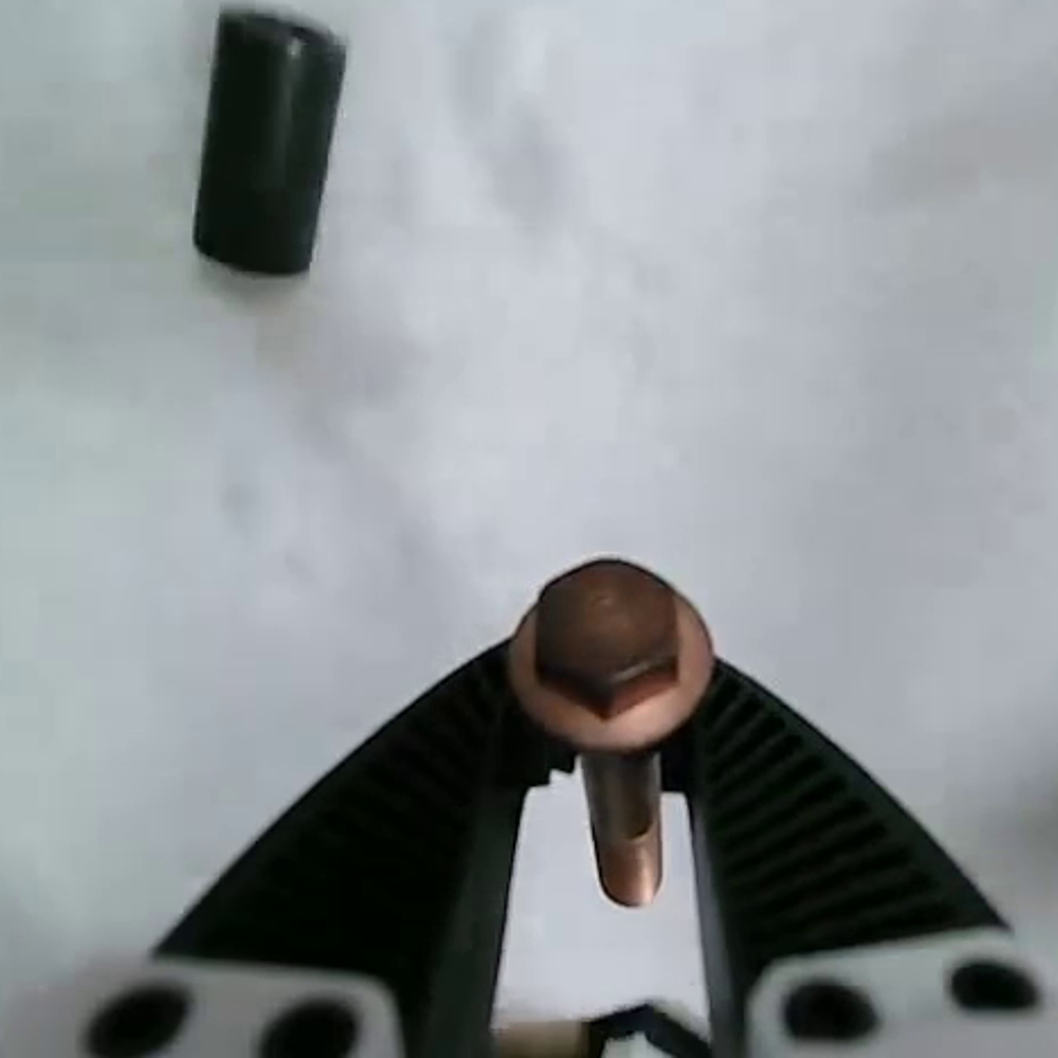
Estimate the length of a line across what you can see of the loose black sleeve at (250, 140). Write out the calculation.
Actual size ≈ 2.0 cm
Edge pixels: (204, 134), (329, 152)
Size in the image = √((329 - 204)² + (152 - 134)²) = 126 px
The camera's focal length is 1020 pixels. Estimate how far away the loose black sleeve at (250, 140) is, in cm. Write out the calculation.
Depth = focal length × actual size / size in the image = 1020 × 2.0 / 126 = 16.2 cm
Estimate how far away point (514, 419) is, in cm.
18.9
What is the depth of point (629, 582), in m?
0.11
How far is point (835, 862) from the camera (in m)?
0.09
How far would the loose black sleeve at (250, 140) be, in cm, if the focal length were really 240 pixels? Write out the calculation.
Depth = focal length × actual size / size in the image = 240 × 2.0 / 126 = 3.8 cm
